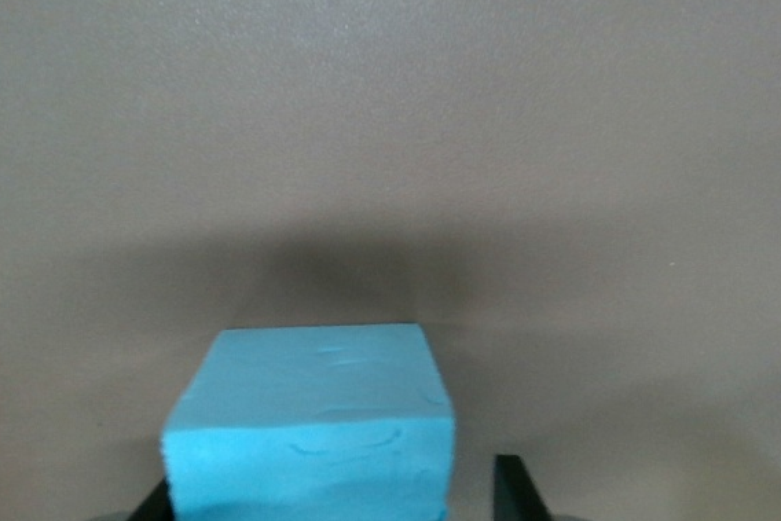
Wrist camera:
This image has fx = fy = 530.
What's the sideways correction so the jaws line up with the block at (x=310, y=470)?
Left: 0.5 cm
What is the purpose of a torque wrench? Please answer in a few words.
Tightening fasteners to a set torque
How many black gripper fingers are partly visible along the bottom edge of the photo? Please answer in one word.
Two
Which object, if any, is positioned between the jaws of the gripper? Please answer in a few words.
A light blue block
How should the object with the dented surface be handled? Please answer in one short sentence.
Grip it gently by its opposite sides to avoid denting it further.
